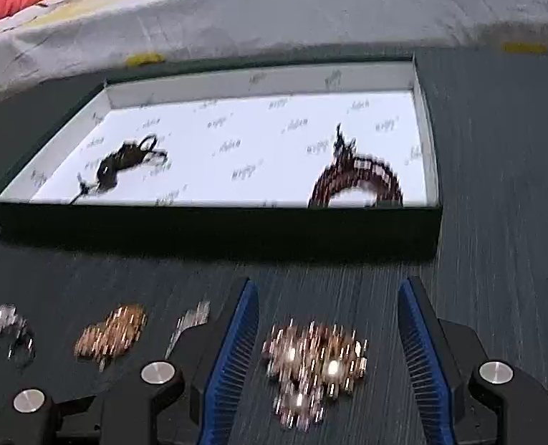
The spot at pixel 509,182 is how far from the camera in inches? Use a full sentence.
Answer:
The camera is separated from the spot at pixel 509,182 by 10.7 inches.
Which is more close to camera, the spot at pixel 443,129 or the spot at pixel 311,35? Use a full sentence.
Answer:
Between the spot at pixel 443,129 and the spot at pixel 311,35, the one more in the foreground is the spot at pixel 443,129.
For my depth test, please say which of the spot at pixel 501,24 and the spot at pixel 45,253 is the farther object. Use a full sentence.
Answer:
Ranking the spot at pixel 501,24 and the spot at pixel 45,253 by depth, the farther comes out as the spot at pixel 501,24.
Compute the depth of the spot at pixel 211,407 in camera coordinates. Measure in inches. Use a full sentence.
Answer:
From the viewpoint of this photo, the spot at pixel 211,407 is 3.0 inches away.
So how far away from us is the spot at pixel 276,436 in this picture in inches? Use a full sentence.
Answer:
The distance from the camera to the spot at pixel 276,436 is 6.9 inches.
